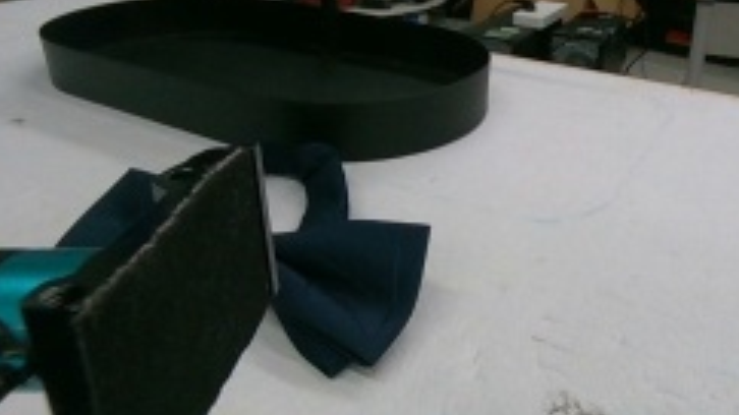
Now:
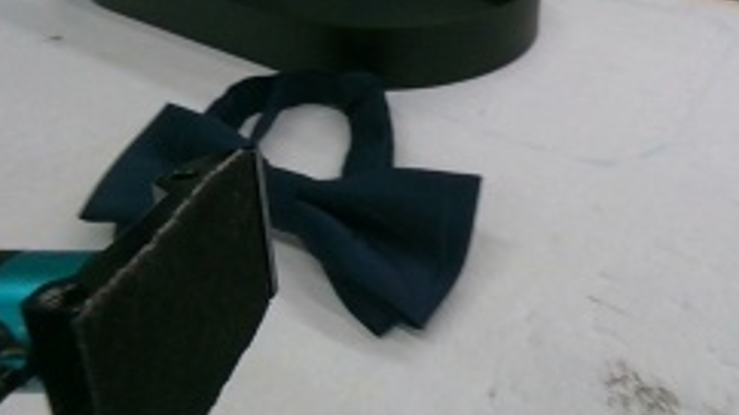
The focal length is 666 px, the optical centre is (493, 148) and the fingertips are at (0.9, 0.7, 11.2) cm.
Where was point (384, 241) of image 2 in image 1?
[337, 288]
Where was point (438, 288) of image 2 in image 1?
[389, 329]
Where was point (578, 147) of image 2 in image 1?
[524, 209]
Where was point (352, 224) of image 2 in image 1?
[307, 273]
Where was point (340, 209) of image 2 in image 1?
[295, 258]
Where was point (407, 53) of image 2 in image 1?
[362, 128]
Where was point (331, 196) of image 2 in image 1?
[287, 246]
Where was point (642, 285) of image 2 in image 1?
[583, 325]
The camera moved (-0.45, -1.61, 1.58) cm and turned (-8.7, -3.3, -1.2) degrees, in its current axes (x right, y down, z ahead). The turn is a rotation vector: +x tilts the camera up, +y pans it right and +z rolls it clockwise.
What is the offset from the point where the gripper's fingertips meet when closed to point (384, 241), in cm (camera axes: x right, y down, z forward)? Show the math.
In image 1: (337, 288)
Lens distortion: small
Without the rotation = (337, 288) rotated by (8.7, 3.3, 1.2) degrees = (378, 181)
Shift in y = 181 - 241 = -60 px
Pixels from centre = 181 - 148 = 33 px
Depth = (focal length * move down - pixels from centre * move ahead) / shift = (666 * (-1.61) - 33 * 1.58) / (-60) = (-1072.26 - 52.14) / (-60) = -1124.4 / (-60) = 18.7 cm
Right of the camera = (x - centre x) * depth / focal length = (384 - 493) * 18.7 / 666 = -3.1 cm
Down from the camera = (y - centre y) * depth / focal length = (241 - 148) * 18.7 / 666 = 2.6 cm
Offset = (right, down, depth) - fingertips = (-3.1, 2.6, 18.7) - (0.9, 0.7, 11.2) = (-4.0, 1.9, 7.5) cm
Between the fingers? no
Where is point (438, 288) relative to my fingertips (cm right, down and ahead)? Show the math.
In image 1: (389, 329)
Lens distortion: small
Without the rotation = (389, 329) rotated by (8.7, 3.3, 1.2) degrees = (428, 221)
Shift in y = 221 - 288 = -67 px
Pixels from centre = 221 - 148 = 73 px
Depth = (focal length * move down - pixels from centre * move ahead) / shift = (666 * (-1.61) - 73 * 1.58) / (-67) = (-1072.26 - 115.34) / (-67) = -1187.6 / (-67) = 17.7 cm
Right of the camera = (x - centre x) * depth / focal length = (438 - 493) * 17.7 / 666 = -1.5 cm
Down from the camera = (y - centre y) * depth / focal length = (288 - 148) * 17.7 / 666 = 3.7 cm
Offset = (right, down, depth) - fingertips = (-1.5, 3.7, 17.7) - (0.9, 0.7, 11.2) = (-2.4, 3.0, 6.5) cm
Between the fingers? no
